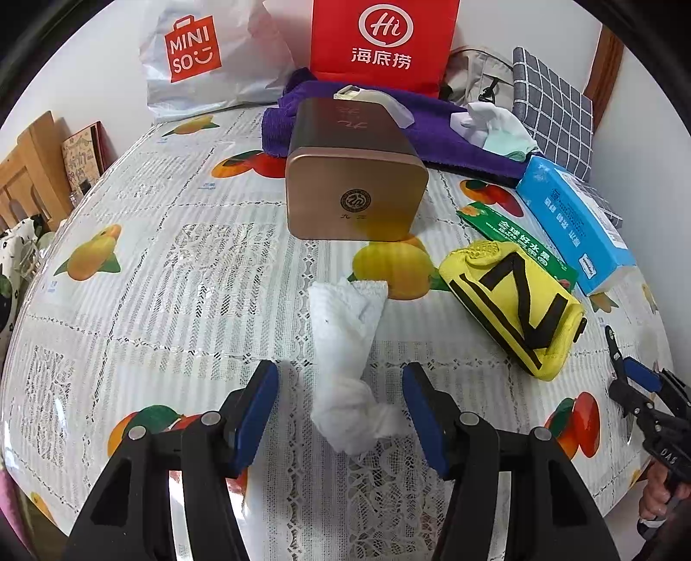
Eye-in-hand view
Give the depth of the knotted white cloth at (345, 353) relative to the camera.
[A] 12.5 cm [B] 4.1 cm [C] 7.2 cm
A
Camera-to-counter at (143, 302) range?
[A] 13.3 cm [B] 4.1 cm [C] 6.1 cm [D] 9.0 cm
A
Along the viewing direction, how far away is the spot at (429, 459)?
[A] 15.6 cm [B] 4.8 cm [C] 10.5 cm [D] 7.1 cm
D
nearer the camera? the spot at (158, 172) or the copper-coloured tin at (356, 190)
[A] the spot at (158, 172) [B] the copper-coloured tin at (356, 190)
B
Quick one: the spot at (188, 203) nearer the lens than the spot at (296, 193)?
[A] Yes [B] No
B
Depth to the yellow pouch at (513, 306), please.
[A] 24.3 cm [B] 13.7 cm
B
